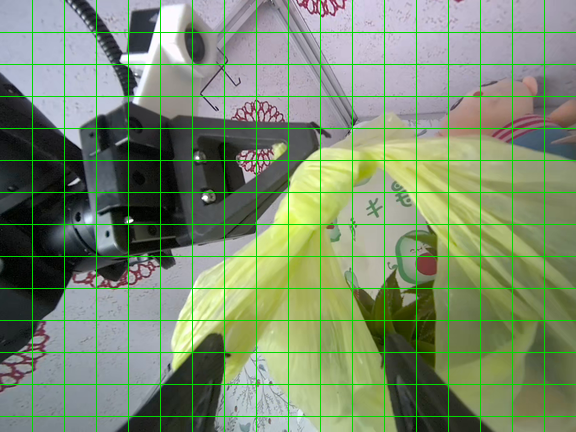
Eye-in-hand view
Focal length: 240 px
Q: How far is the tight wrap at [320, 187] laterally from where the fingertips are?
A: 0.6 cm right.
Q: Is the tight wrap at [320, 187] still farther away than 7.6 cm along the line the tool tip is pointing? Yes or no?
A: No.
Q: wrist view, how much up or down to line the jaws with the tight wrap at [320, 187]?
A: 5.0 cm up.
